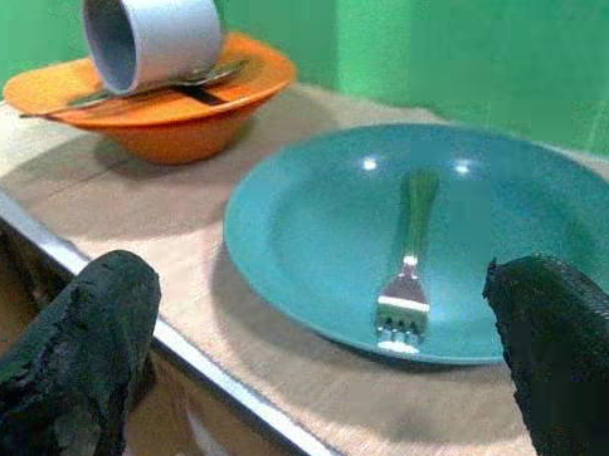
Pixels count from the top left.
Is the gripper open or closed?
It is open.
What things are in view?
A teal plate, a fork with a green handle, an orange bowl, a whitish mug and another utensil are on a counter.
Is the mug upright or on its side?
The mug is tipped on its side.
How far off is the teal plate located at column 542, row 205 from whoever took this picture, in meters?
0.319 m
